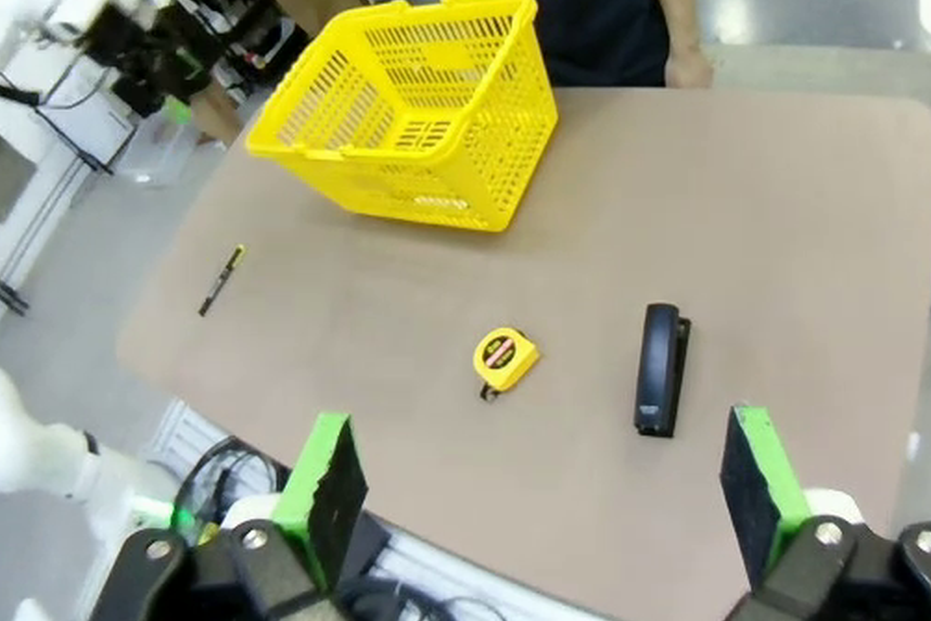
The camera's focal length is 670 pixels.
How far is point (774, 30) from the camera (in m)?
2.113
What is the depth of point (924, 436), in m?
1.239
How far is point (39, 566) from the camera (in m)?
1.975
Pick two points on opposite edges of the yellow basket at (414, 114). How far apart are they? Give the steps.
True size: about 27.1 cm
Opposite edges: (390, 216), (418, 8)
Size in the image = sqrt((418 - 390)^2 + (216 - 8)^2) = 210 px
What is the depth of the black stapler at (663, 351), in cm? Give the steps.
True size: about 11.6 cm
Opposite edges: (653, 434), (669, 305)
Size in the image = sqrt((669 - 653)^2 + (434 - 305)^2) = 130 px
Depth = focal length * true size / size in the image = 670 * 11.6 / 130 = 59.8 cm
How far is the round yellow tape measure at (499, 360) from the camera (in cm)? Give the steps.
True size: about 6.0 cm
Opposite edges: (483, 379), (523, 335)
Size in the image = sqrt((523 - 483)^2 + (379 - 335)^2) = 59 px
Depth = focal length * true size / size in the image = 670 * 6.0 / 59 = 68.1 cm
